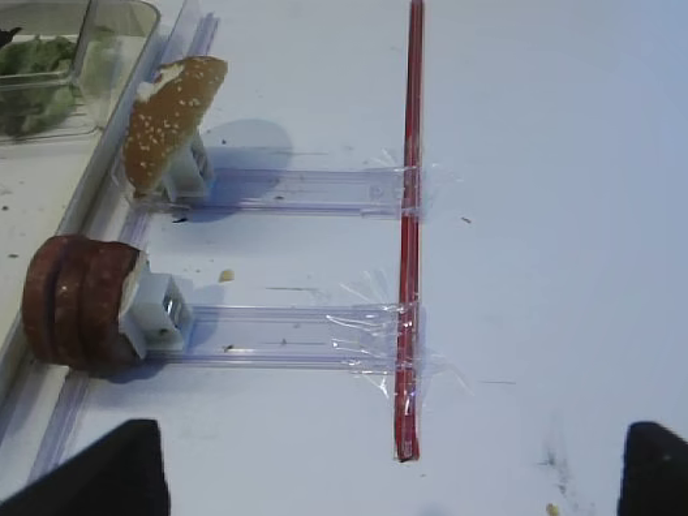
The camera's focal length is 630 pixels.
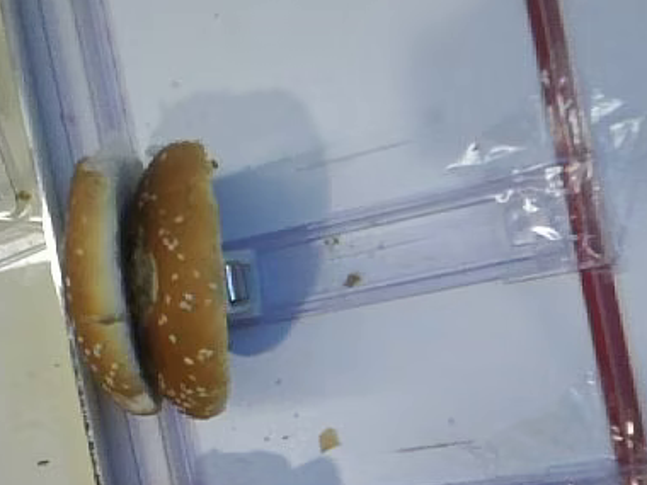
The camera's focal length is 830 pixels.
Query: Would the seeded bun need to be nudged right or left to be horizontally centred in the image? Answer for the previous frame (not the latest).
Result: right
